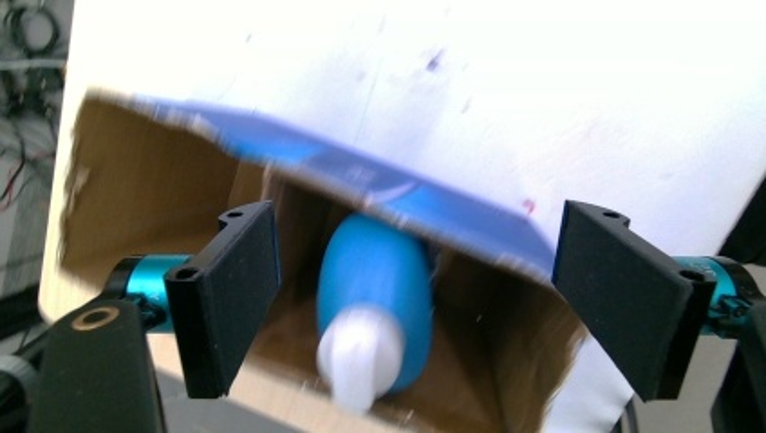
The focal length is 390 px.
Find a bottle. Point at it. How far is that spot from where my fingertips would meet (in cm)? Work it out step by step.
Where the fingertips would meet: at (418, 238), depth ≈ 11.2 cm
Bottle: at (373, 298), depth ≈ 16.3 cm
Ahead = object depth - fingertip depth = 16.3 - 11.2 = 5.1 cm
Right of the fingertips ≈ -1.4 cm
Down from the fingertips ≈ 2.8 cm
Total distance = √(ahead² + right² + down²) = √(5.1² + (-1.4)² + 2.8²) = 6.0 cm
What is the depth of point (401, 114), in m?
0.32
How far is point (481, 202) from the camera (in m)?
0.32
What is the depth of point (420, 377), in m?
0.23
